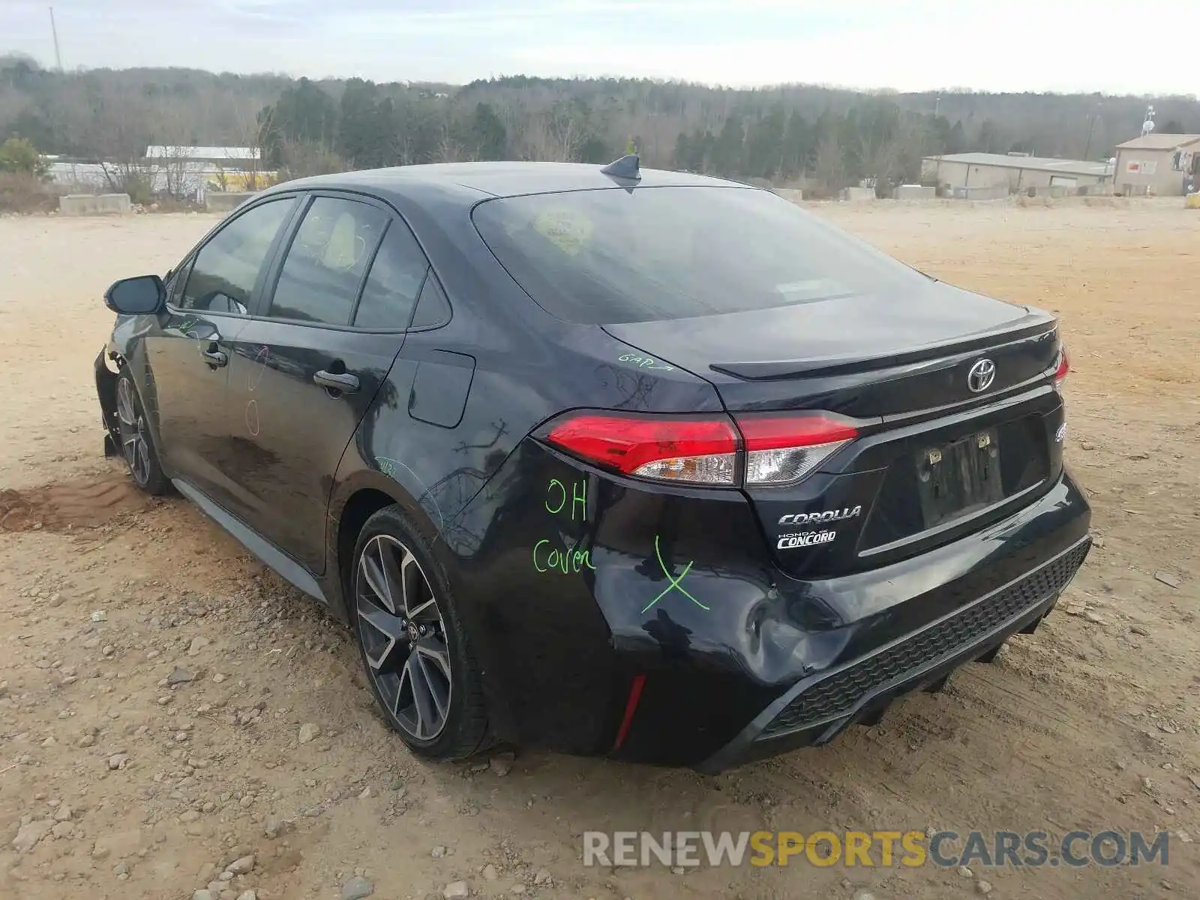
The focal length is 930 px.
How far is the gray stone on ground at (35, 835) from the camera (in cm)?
252.0
